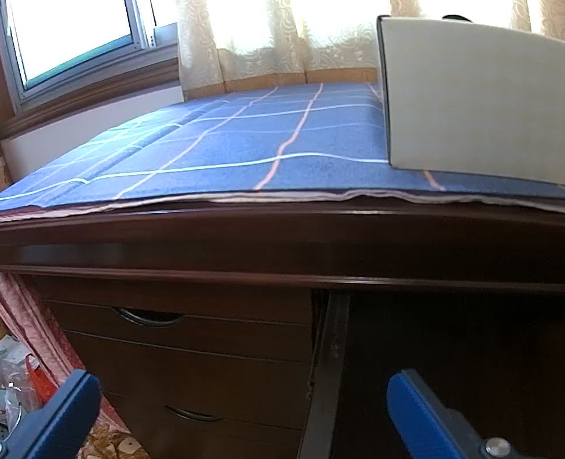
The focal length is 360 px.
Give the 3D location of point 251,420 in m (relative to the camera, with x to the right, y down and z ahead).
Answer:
(-0.030, 0.208, 0.347)

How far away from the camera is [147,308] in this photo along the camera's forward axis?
0.920 feet

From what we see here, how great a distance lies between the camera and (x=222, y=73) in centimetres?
69.8

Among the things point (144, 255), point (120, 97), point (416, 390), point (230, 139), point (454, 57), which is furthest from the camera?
point (120, 97)

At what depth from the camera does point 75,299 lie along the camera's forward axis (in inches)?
11.68

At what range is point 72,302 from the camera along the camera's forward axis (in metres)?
0.302

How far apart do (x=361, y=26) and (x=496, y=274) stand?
1.947 ft

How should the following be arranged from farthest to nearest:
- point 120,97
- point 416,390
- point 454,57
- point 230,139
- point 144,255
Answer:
1. point 120,97
2. point 230,139
3. point 144,255
4. point 454,57
5. point 416,390

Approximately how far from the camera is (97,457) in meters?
0.567

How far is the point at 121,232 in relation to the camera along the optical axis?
192mm

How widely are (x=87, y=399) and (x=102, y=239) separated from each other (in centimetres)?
13.4

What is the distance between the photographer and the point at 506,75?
14.6 centimetres

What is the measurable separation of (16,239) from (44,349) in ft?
0.894

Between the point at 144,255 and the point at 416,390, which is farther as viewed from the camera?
the point at 144,255

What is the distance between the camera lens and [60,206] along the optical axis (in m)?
0.210

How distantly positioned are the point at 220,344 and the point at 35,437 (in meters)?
0.235

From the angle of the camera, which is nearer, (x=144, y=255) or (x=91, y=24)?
(x=144, y=255)

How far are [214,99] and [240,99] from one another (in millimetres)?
102

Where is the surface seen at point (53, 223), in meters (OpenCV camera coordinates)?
(-0.152, -0.008, 0.201)

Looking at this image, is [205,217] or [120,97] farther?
[120,97]

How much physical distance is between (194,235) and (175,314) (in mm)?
124

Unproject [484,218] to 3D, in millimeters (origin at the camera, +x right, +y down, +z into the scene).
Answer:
(94, -7, 146)

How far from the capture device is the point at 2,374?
0.741 m
